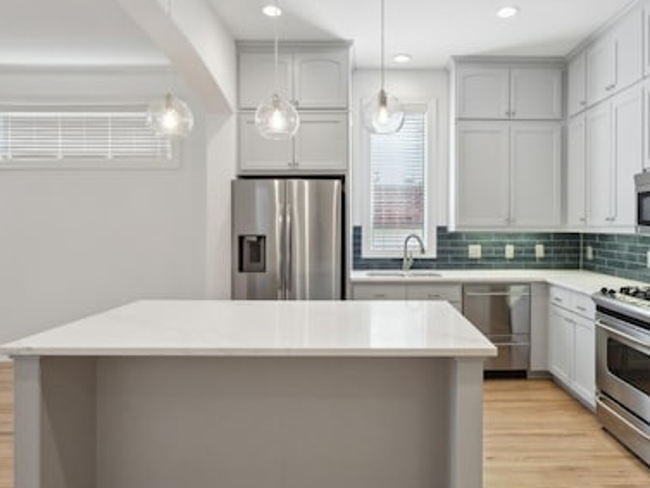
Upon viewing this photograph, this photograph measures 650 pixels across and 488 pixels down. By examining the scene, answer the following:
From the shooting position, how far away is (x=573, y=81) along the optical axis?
4161mm

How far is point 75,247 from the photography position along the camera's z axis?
507 cm

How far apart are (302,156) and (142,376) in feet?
7.81

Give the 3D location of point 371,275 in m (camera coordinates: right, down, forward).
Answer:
(0.40, 0.26, 4.37)

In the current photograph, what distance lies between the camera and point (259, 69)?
424 cm

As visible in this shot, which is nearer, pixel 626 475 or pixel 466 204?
pixel 626 475

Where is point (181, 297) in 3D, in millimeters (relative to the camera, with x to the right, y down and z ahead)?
(-1301, 489, 5009)

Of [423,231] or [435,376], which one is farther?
[423,231]

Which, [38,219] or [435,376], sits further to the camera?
[38,219]

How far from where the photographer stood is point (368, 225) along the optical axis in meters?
4.80

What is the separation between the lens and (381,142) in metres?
4.81

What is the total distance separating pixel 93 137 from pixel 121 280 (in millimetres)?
1358

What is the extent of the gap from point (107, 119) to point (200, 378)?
3620mm

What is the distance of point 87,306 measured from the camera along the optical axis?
508cm

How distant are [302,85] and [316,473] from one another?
9.82 feet

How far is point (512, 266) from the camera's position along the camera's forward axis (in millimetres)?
4691

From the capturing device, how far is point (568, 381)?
3739mm

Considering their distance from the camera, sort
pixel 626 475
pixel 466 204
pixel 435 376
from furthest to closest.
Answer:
1. pixel 466 204
2. pixel 626 475
3. pixel 435 376

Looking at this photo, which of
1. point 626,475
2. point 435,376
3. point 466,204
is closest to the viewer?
point 435,376

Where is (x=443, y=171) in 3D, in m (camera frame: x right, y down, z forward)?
(1.11, -0.67, 4.76)

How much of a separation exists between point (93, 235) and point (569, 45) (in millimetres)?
4466

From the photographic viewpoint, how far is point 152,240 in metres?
5.01

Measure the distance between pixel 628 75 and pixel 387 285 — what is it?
7.39ft
